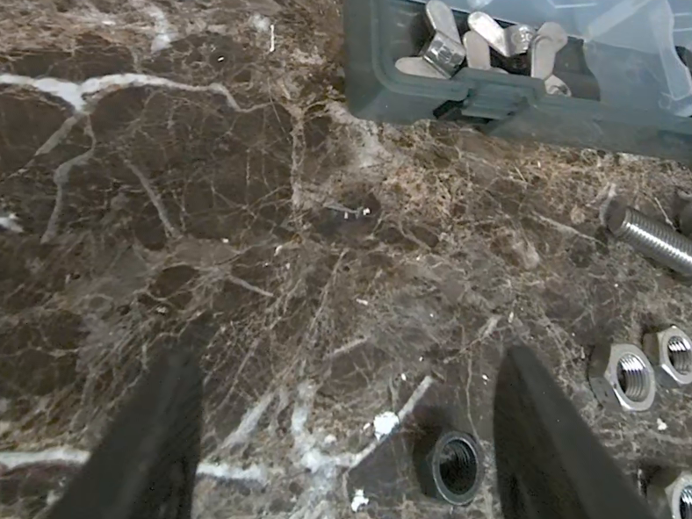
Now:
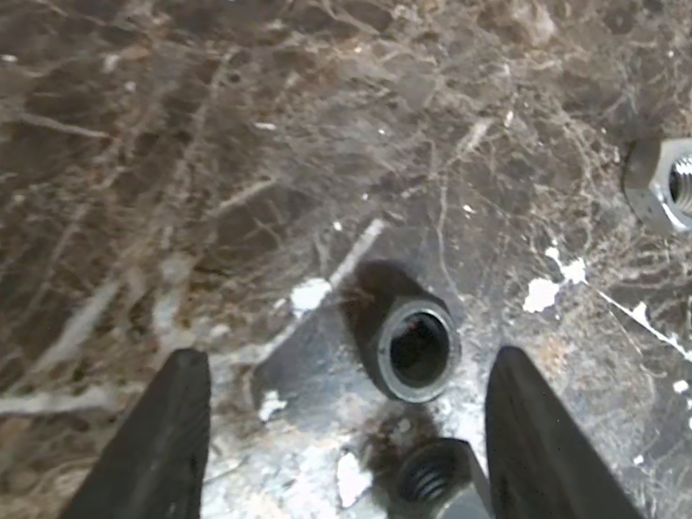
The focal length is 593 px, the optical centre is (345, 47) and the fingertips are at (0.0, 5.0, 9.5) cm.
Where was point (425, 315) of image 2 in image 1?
[461, 443]
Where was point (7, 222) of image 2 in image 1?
[215, 344]
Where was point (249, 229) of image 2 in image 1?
[350, 370]
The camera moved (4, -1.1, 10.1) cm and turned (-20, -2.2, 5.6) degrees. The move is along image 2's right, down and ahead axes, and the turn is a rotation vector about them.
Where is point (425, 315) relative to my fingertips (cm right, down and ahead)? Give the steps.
In image 1: (461, 443)
Lens distortion: small, but non-square pixels can throw off triangulation
Estimated depth: about 13.6 cm
Right of the camera: about 1.8 cm
Down from the camera: about 5.8 cm
From the fingertips = (right, down, depth) - fingertips = (1.8, 5.8, 13.6) - (0.0, 5.0, 9.5) = (1.8, 0.8, 4.1) cm
If I closed now, would that point be between the fingertips? no
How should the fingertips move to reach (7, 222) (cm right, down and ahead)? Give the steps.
In image 1: (215, 344)
Lens distortion: small
Corrected for the turn = (215, 344) rotated by (20, 2.2, -5.6) degrees = (268, 123)
Disparity in x = 268 - 7 = 261 px
Pixels from centre = 268 - 345 = -77 px
Depth = (focal length * move right - pixels from centre * move ahead) / disparity = (593 * 4 - (-77) * 10.1) / 261 = (2372 - (-777.7)) / 261 = 3149.7 / 261 = 12.1 cm
Right of the camera: about -6.9 cm
Down from the camera: about 3.4 cm
From the fingertips = (right, down, depth) - fingertips = (-6.9, 3.4, 12.1) - (0.0, 5.0, 9.5) = (-6.9, -1.6, 2.6) cm
If I closed now, would that point be between the fingertips? no
